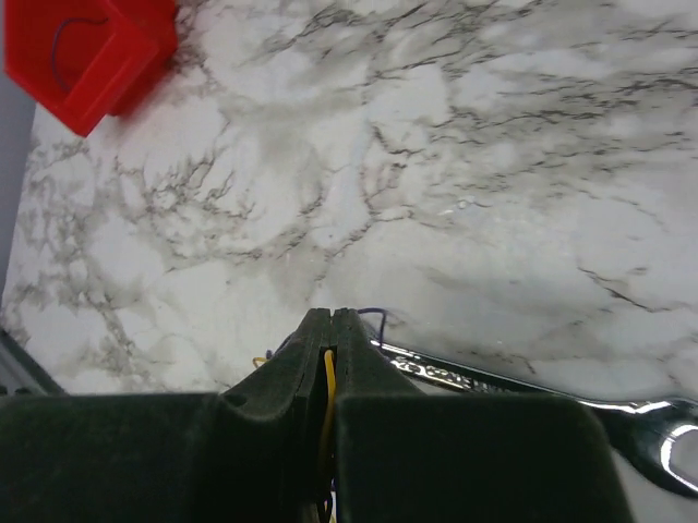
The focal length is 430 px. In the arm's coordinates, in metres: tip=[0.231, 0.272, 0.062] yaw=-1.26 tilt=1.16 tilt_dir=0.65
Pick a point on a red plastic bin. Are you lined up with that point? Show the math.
Red plastic bin: pixel (67, 64)
Spot straight below the gripper: (405, 323)
Gap right in the image: about -0.287 m
Gap up in the image: about 0.224 m
Image right, in the arm's axes = (cos(yaw), sin(yaw)) = (cos(-1.26), sin(-1.26)) = (0.306, -0.952)
Image up, in the arm's axes = (-sin(yaw), cos(yaw)) = (0.952, 0.306)
Move = gap right * image right + gap up * image up = -0.287 * (0.306, -0.952) + 0.224 * (0.952, 0.306) = (0.125, 0.342) m
New position = tip + move = (0.231, 0.272) + (0.125, 0.342) = (0.356, 0.614) m
Length of the move = sqrt(0.125^2 + 0.342^2) = 0.364 m
Lined up (within 0.02 m)? 0.364 >= 0.02, so no
